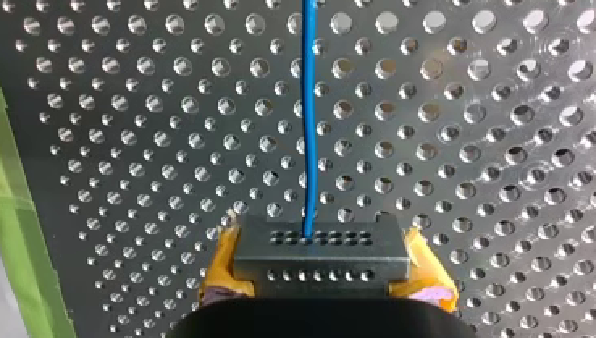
Query: In this picture, how far from the camera is the spot @ (320, 243)? Give it in inches.
Result: I'd estimate 4.6 in.
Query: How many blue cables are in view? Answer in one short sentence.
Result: There is one blue cable.
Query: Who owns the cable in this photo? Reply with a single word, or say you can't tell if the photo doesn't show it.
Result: Unknown
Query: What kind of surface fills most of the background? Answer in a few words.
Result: A metal sheet full of round holes
